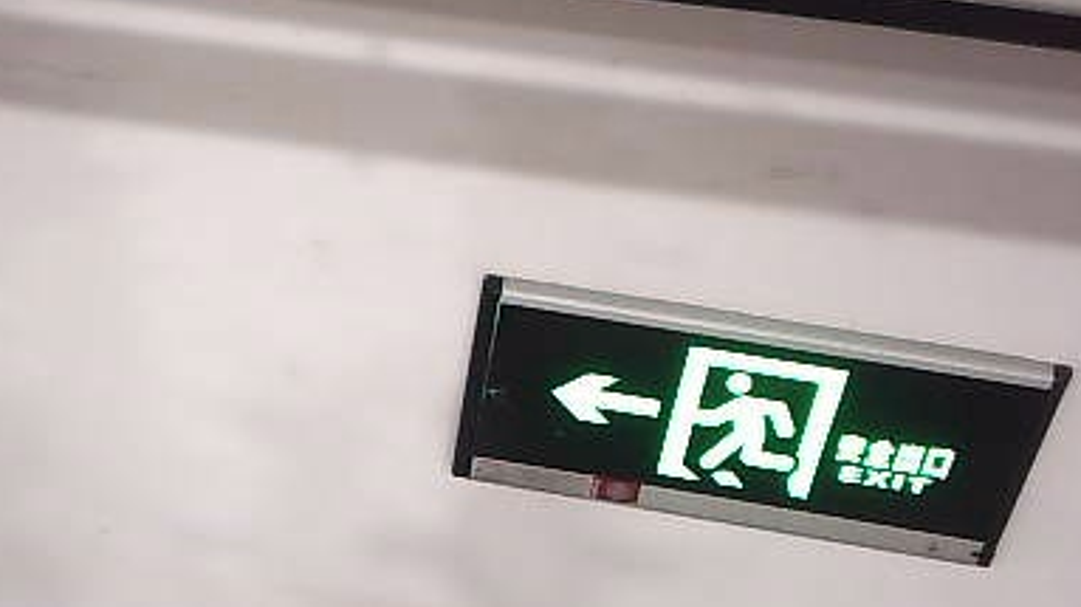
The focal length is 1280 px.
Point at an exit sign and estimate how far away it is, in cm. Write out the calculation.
Pixel: (873, 441)
Endpoints: (469, 373), (1028, 466)
Size in pixels = √((1028 − 469)² + (466 − 373)²) = 567 px
Actual size ≈ 36.8 cm
Distance = focal length × actual size ÷ size in pixels = 1280 × 36.8 ÷ 567 = 83.1 cm
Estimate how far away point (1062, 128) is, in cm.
72.4
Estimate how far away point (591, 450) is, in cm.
88.0
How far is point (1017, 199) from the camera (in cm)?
75.0
